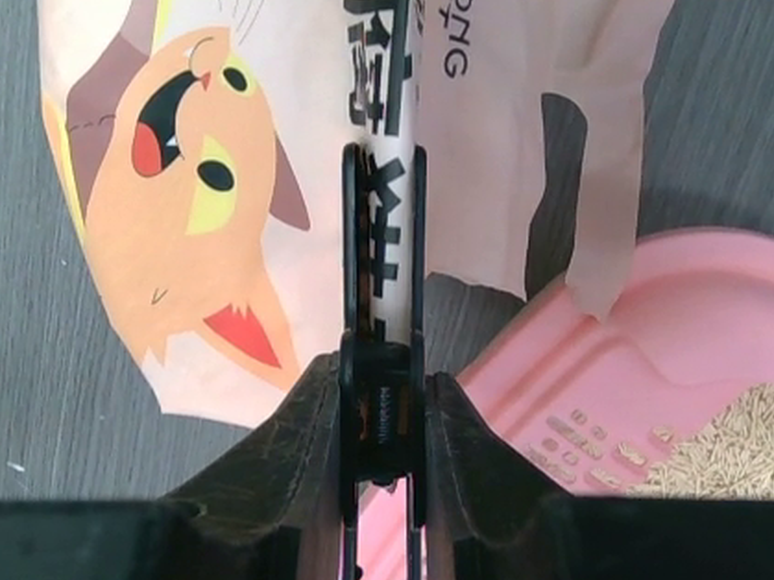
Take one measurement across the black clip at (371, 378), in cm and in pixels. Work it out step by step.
Actual span ≈ 1.6 cm
Opposite edges: (338, 378), (423, 378)
Apparent span = 423 − 338 = 85 px
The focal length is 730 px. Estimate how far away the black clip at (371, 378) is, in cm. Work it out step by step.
Depth = focal length × actual span / apparent span = 730 × 1.6 / 85 = 13.7 cm
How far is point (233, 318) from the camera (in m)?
0.183
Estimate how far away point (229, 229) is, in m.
0.184
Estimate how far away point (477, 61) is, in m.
0.184
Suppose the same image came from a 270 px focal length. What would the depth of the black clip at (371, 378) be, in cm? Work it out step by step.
Depth = focal length × actual span / apparent span = 270 × 1.6 / 85 = 5.1 cm
